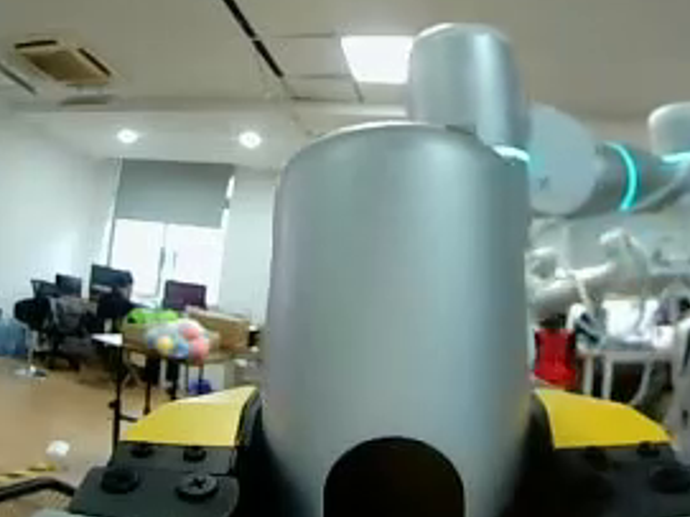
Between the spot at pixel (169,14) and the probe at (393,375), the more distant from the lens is the spot at pixel (169,14).
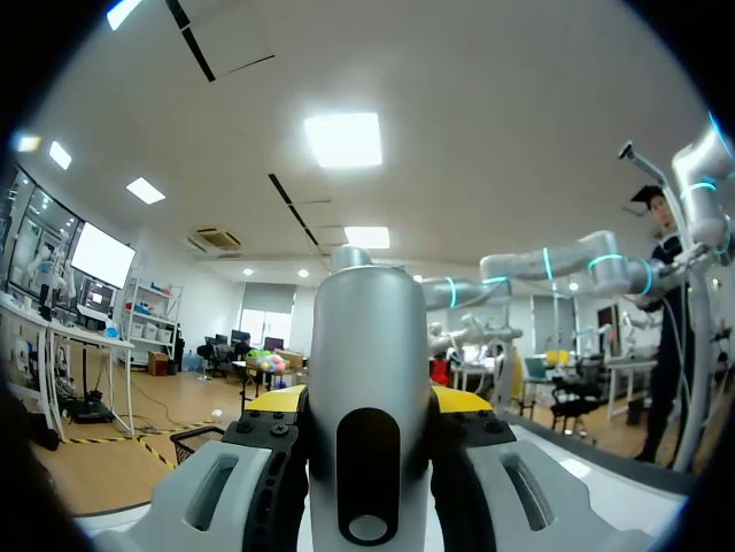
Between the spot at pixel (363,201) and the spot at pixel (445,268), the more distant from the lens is the spot at pixel (445,268).
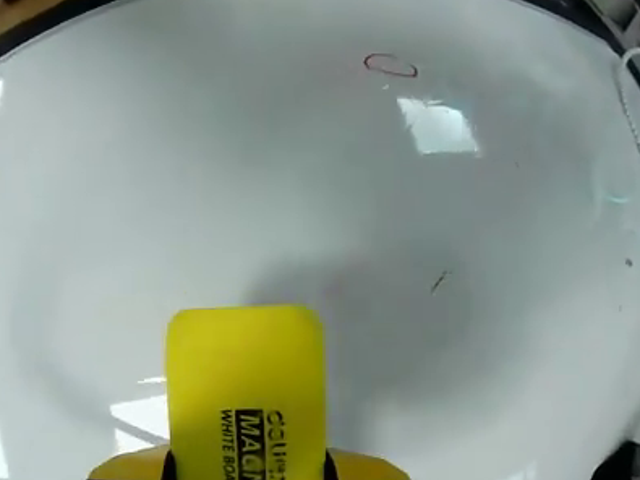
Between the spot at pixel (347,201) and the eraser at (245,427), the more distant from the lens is the spot at pixel (347,201).
